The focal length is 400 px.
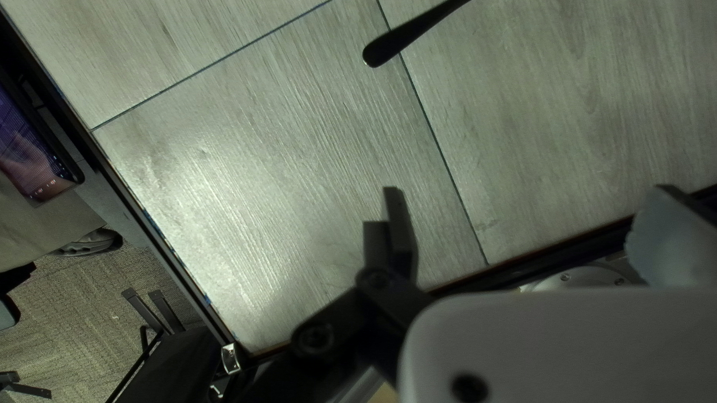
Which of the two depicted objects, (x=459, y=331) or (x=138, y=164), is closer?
(x=459, y=331)

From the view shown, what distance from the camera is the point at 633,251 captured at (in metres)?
0.150

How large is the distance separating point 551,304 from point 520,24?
330 mm

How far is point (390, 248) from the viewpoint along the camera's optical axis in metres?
0.117

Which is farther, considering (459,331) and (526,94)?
(526,94)

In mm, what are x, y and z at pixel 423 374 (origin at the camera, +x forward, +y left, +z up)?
(72, -12, -31)

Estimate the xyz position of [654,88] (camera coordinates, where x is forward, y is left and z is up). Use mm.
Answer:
(356, -266, 99)

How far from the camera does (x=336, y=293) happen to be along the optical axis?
45.7 centimetres

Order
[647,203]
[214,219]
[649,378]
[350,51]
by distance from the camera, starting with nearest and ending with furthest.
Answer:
[649,378] < [647,203] < [350,51] < [214,219]

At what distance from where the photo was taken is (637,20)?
0.337m

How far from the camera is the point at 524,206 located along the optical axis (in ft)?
1.329

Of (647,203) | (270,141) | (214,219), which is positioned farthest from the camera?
(214,219)

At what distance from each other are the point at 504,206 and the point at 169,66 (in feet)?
1.147

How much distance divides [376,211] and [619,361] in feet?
1.142

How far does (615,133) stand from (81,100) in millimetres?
509

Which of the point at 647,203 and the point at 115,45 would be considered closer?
the point at 647,203

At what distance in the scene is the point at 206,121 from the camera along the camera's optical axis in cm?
39.0

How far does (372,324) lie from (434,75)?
0.998 feet

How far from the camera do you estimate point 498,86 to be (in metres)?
0.363

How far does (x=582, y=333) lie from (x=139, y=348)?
1.956m

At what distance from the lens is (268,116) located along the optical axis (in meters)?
0.385

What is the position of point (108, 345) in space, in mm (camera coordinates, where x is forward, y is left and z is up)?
(1682, 1031, -613)

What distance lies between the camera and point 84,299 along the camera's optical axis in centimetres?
159.5
